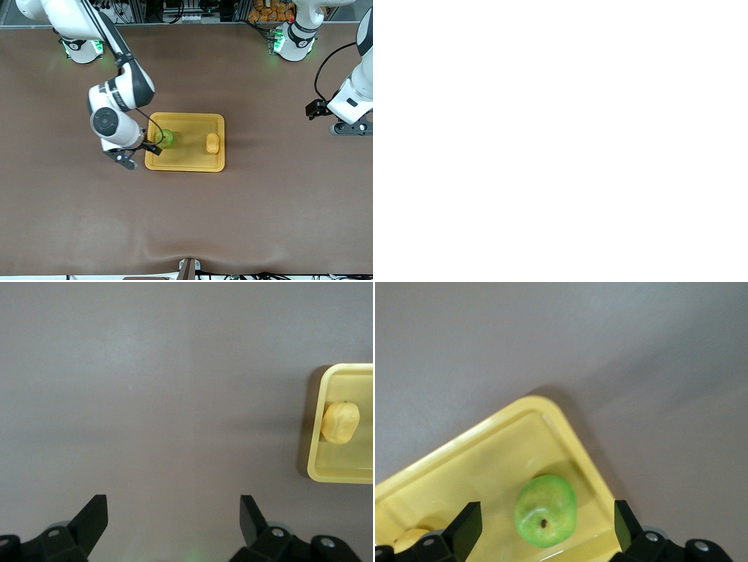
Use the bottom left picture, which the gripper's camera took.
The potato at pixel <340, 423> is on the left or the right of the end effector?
Right.
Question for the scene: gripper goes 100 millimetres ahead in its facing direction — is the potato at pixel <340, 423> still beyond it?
Yep.
